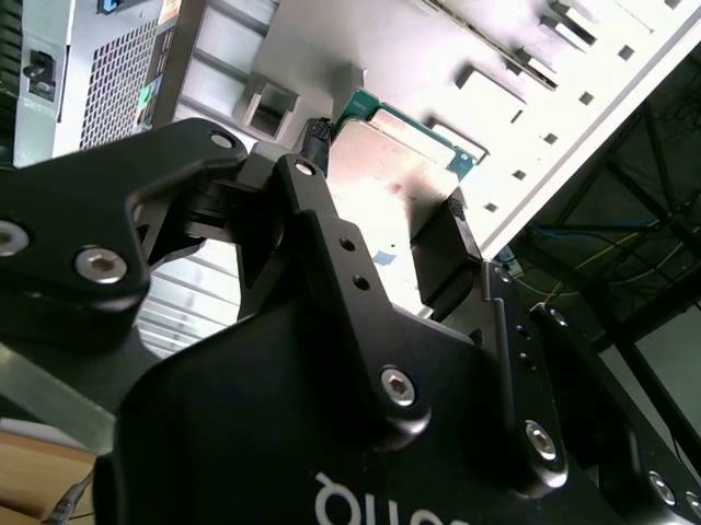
[request] What's the distance from my viewpoint to the point at (682,139)?
(A) 122 cm (B) 74 cm
[reply] (A) 122 cm
[request] Check whether the distance from the camera to the point at (661,124) exceeds 94 cm.
(A) No (B) Yes
[reply] (B) Yes
[request] please estimate depth for the point at (456,505)
(A) 4 cm (B) 7 cm
[reply] (B) 7 cm
[request] If I drew a straight line from the point at (456,505) to the point at (477,199), how long would it be?
(A) 22 cm (B) 105 cm (C) 63 cm (D) 37 cm
[reply] (D) 37 cm
[request] How far off is the point at (128,38) from whoever took this picture?
(A) 23 cm (B) 37 cm
[reply] (A) 23 cm
